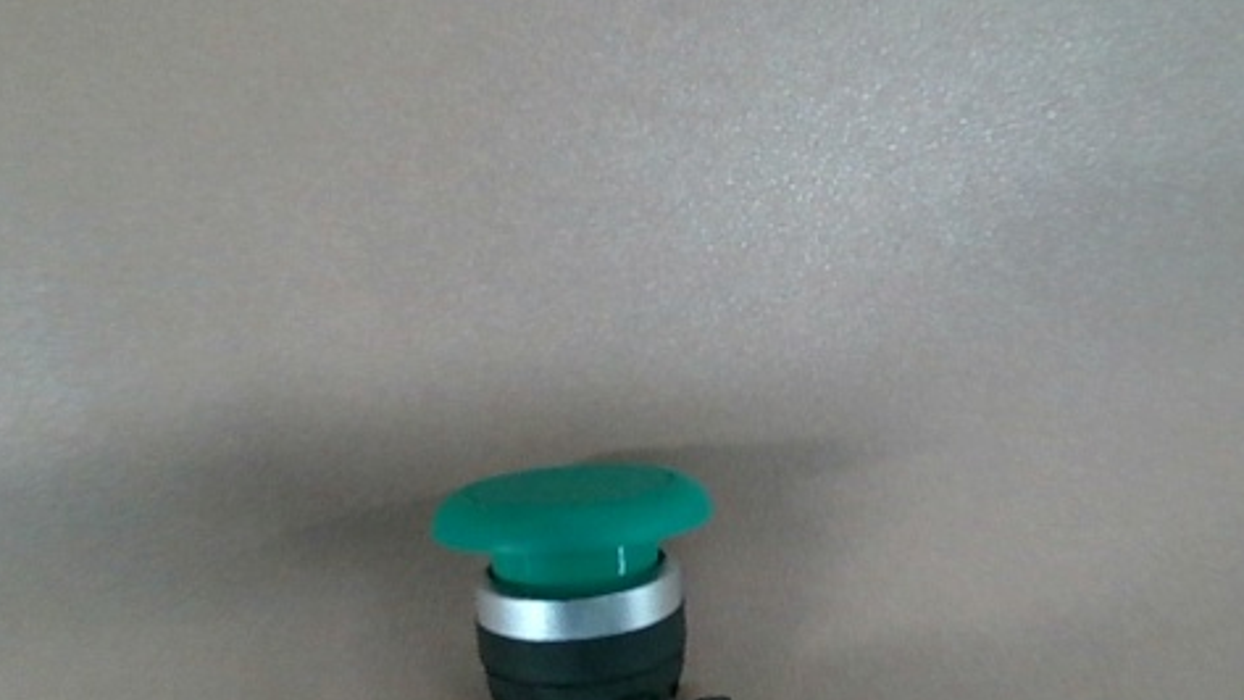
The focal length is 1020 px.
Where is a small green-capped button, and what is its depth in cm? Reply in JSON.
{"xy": [561, 530], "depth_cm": 13.4}
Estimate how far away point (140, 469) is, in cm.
16.7
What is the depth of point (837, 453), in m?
0.168
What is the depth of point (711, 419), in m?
0.167
